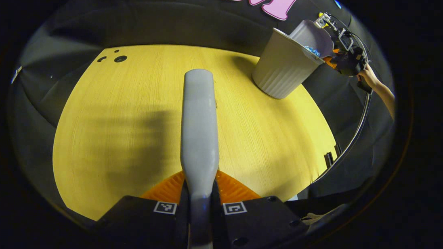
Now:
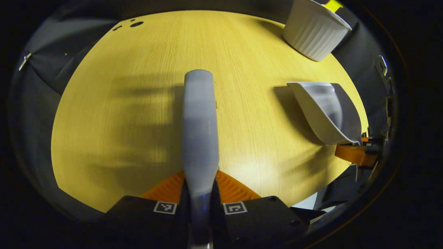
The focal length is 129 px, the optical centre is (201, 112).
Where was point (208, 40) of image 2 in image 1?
hidden
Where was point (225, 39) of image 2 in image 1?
hidden
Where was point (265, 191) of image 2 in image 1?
hidden
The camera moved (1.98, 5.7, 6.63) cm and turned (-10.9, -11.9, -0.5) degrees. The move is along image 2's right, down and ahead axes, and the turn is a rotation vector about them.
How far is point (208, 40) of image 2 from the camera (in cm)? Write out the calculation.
Match in image 1: hidden, so can't triangulate
Depth by eye ~ 26.4 cm
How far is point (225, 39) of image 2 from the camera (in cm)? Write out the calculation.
Match in image 1: hidden, so can't triangulate
Depth by eye ~ 26.8 cm
